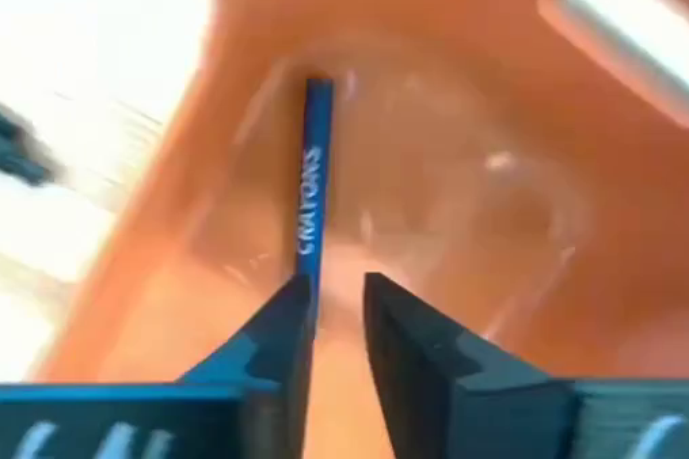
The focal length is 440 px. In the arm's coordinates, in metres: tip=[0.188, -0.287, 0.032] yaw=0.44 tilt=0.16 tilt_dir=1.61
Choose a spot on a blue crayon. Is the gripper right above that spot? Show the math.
Blue crayon: pixel (313, 174)
Where the gripper would land: (325, 247)
Offset right in the image ≈ -0.005 m
Offset up in the image ≈ 0.025 m
Image right, in the arm's axes = (cos(yaw), sin(yaw)) = (cos(0.44), sin(0.44)) = (0.905, 0.426)
Image up, in the arm's axes = (-sin(yaw), cos(yaw)) = (-0.426, 0.905)
Move = offset right * image right + offset up * image up = -0.005 * (0.905, 0.426) + 0.025 * (-0.426, 0.905) = (-0.015, 0.020) m
Goal = tip + move = (0.188, -0.287) + (-0.015, 0.020) = (0.173, -0.267) m
Distance to move = sqrt((-0.015)^2 + 0.020^2) = 0.025 m
Lined up (within 0.02 m)? 0.025 >= 0.02, so no
